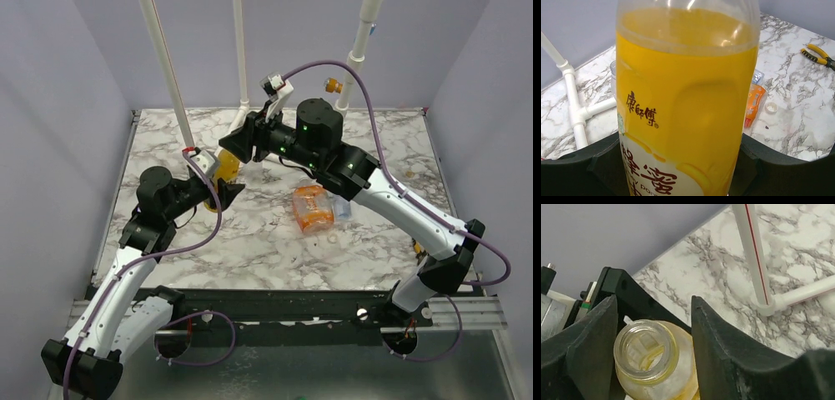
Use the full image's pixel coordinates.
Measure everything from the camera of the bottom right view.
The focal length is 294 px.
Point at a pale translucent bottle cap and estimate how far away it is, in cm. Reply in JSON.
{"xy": [646, 351], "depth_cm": 17.2}
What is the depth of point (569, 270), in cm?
66.7
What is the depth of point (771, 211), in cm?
69.7
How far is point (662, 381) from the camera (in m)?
0.159
